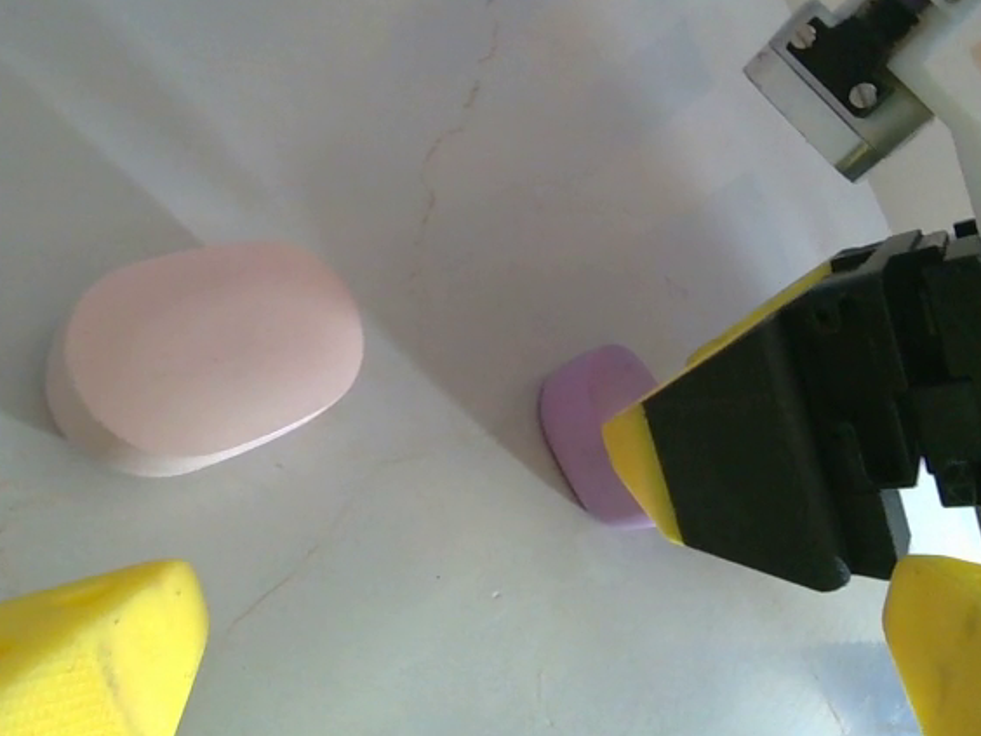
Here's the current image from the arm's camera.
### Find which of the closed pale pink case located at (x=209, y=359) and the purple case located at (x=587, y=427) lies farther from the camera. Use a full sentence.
In terms of distance to the camera, between the closed pale pink case located at (x=209, y=359) and the purple case located at (x=587, y=427) the larger belongs to the purple case.

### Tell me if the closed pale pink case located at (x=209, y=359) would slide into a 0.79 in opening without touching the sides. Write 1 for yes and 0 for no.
0

